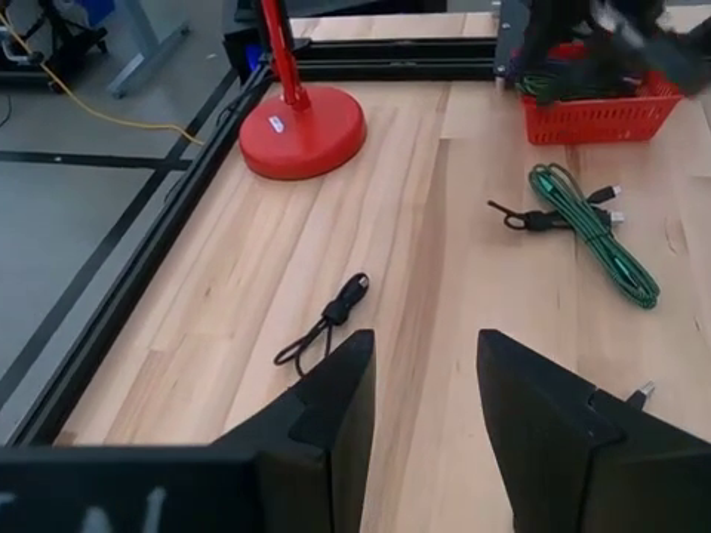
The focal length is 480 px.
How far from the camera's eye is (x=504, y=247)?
422 mm

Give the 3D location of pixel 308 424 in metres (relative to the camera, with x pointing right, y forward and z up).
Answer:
(-0.006, 0.064, -0.021)

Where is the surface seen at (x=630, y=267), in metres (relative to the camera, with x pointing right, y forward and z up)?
(0.218, 0.365, -0.001)

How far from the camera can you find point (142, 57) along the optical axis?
2.639 metres

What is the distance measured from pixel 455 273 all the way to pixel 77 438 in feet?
1.078

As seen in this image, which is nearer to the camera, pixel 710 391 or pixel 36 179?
pixel 710 391

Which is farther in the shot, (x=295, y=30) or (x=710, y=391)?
(x=295, y=30)

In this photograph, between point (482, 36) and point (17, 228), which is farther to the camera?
point (17, 228)

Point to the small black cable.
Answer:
(323, 319)

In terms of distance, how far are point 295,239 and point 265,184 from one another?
9.6cm

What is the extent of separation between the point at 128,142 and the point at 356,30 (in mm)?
1862

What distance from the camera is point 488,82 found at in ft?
1.929

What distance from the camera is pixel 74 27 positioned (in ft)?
8.915

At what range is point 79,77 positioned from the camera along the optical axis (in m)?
2.726

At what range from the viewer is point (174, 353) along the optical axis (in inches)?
16.31

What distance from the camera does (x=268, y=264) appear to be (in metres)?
0.460

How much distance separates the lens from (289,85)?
0.515m

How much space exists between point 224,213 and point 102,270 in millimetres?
1439
